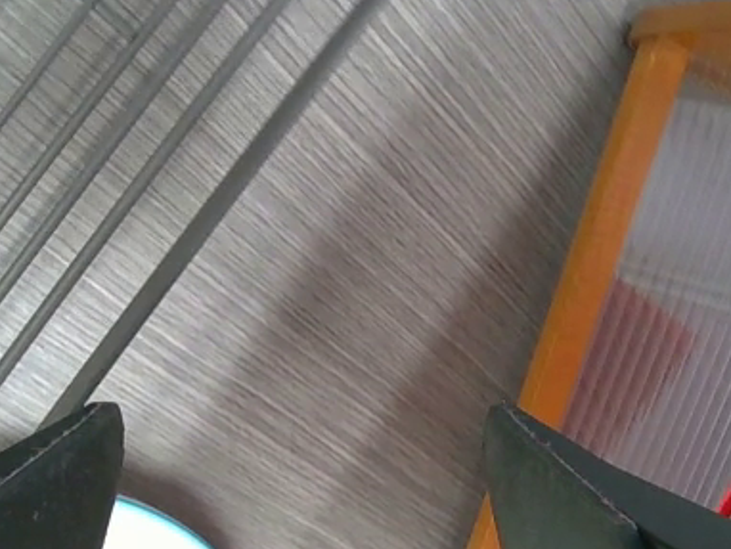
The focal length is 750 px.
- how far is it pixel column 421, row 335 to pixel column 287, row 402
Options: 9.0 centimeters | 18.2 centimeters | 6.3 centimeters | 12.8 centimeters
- 6.3 centimeters
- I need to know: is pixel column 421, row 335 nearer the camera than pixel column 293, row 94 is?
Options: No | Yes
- No
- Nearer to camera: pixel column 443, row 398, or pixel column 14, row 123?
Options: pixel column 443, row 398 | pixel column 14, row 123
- pixel column 14, row 123
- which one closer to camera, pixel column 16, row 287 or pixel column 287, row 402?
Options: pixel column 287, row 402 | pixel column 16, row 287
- pixel column 16, row 287
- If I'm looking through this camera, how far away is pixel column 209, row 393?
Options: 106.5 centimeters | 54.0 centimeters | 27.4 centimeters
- 27.4 centimeters
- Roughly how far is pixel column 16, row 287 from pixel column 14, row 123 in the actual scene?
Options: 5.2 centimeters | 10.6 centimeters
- 5.2 centimeters
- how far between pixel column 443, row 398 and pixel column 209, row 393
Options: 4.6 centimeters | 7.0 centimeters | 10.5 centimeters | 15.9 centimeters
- 10.5 centimeters
